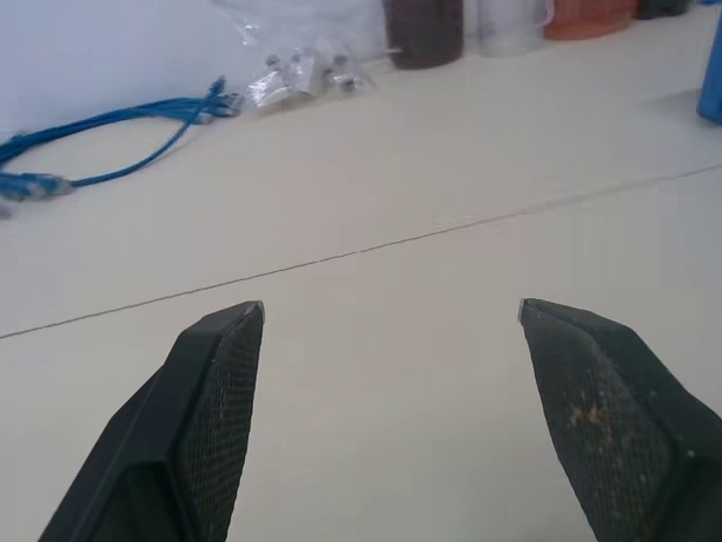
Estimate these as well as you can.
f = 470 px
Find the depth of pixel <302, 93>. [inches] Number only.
19.6
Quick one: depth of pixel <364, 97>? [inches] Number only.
20.1
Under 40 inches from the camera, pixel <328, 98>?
yes
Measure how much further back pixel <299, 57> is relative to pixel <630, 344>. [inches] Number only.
18.0
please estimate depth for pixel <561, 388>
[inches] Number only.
3.3
